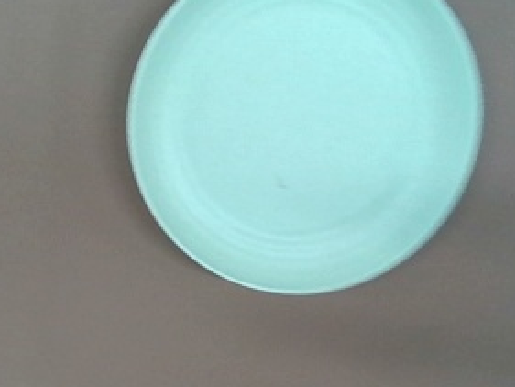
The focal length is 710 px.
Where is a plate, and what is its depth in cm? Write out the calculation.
Pixel: (303, 112)
Edges: (129, 117), (481, 117)
Apparent span = 481 − 129 = 352 px
True span ≈ 22.8 cm
Distance = focal length × true span / apparent span = 710 × 22.8 / 352 = 46.0 cm
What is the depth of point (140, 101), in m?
0.462
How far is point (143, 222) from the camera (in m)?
0.511
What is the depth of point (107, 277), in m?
0.527
